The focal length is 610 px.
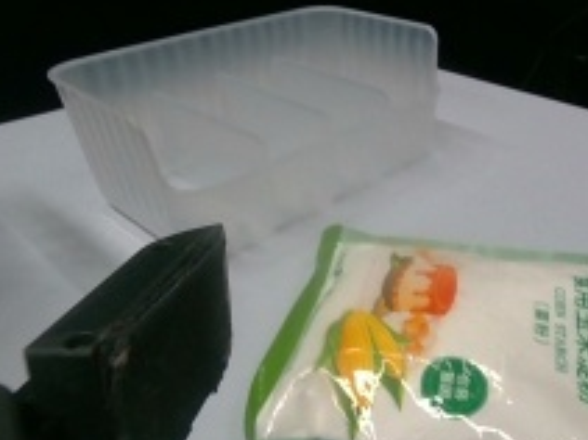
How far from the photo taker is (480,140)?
1.566 feet

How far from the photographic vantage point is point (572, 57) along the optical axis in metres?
1.690

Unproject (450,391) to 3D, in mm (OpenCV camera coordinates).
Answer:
(59, 65, 223)

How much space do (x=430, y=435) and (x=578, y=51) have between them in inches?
70.46

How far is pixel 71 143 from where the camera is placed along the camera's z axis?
1.763 ft

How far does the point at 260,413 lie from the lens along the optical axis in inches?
9.36

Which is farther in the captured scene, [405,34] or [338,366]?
[405,34]

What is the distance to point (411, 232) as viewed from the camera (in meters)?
0.373

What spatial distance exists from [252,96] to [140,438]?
38.6cm

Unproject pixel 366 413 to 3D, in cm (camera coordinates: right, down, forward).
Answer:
(2.8, 7.3, 22.6)

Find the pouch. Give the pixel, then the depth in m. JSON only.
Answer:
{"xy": [483, 366], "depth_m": 0.230}

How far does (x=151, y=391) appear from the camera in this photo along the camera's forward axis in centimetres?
6.9

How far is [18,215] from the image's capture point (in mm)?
438

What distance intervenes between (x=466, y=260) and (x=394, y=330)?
6.5 centimetres

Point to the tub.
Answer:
[243,121]

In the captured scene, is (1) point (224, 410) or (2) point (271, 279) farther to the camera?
(2) point (271, 279)

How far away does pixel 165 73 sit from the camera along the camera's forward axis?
1.463ft

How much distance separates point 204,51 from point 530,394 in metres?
0.343

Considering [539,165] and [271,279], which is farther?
[539,165]
